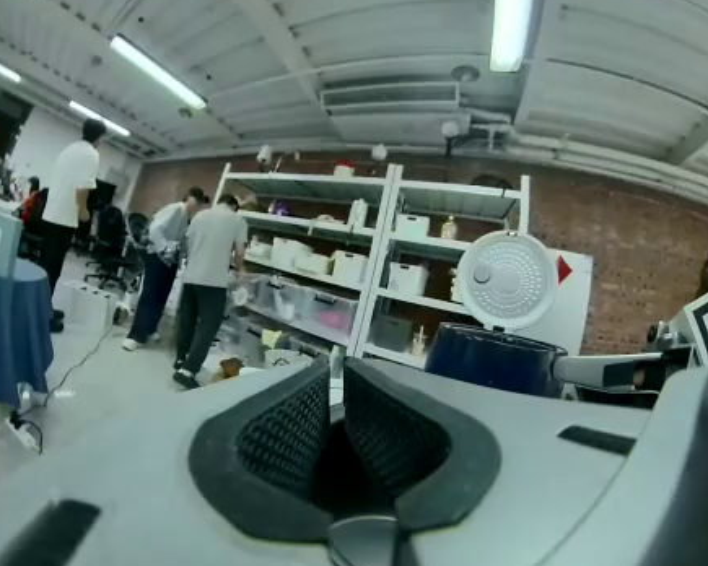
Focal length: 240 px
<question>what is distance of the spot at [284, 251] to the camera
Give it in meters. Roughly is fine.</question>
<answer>2.01</answer>
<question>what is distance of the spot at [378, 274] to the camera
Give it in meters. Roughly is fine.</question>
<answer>1.79</answer>
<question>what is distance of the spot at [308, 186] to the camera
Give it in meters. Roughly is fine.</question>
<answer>2.23</answer>
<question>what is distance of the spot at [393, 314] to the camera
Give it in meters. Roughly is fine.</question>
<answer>2.32</answer>
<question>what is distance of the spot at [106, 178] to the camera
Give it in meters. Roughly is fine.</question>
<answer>3.44</answer>
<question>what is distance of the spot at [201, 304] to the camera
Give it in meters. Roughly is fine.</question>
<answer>1.59</answer>
